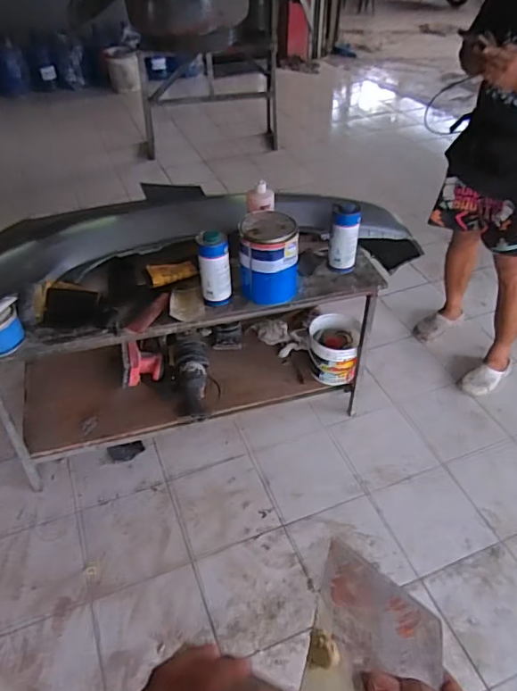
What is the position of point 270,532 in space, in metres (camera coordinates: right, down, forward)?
(0.036, 0.565, 1.567)

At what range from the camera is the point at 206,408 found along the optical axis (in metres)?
1.76

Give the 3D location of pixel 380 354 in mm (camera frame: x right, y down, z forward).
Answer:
(487, 37, 2075)

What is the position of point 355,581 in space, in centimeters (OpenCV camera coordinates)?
(6.7, 16.4, 36.1)

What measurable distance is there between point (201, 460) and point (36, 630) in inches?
26.12

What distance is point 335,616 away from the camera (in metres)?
0.34

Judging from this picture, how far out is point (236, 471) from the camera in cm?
173.0

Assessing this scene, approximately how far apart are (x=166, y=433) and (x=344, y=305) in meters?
0.90

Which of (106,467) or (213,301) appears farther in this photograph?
(106,467)

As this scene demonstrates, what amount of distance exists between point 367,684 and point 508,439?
167.9 cm

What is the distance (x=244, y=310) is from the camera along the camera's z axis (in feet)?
4.85

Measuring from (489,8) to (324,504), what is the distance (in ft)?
5.13

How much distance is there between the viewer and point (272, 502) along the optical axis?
1.64m

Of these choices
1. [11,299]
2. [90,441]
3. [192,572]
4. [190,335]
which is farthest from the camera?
[190,335]

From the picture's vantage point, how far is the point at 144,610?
4.660ft

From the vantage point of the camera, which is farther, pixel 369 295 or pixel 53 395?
pixel 53 395

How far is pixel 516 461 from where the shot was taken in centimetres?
172.8

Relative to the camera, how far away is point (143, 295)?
1473mm

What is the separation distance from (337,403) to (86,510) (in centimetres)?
91.6

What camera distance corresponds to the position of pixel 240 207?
1.61m

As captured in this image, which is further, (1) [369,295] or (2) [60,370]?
(2) [60,370]

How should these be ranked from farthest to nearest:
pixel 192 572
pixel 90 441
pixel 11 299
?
pixel 90 441
pixel 192 572
pixel 11 299

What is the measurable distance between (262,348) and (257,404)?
260 millimetres
